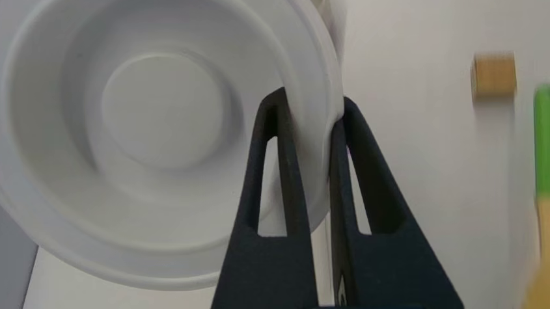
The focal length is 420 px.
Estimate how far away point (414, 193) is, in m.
0.318
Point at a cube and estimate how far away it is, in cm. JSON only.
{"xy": [493, 75], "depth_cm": 30.9}
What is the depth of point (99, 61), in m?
0.139
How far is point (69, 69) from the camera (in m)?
0.137
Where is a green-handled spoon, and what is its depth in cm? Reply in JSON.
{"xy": [549, 209], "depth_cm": 27.6}
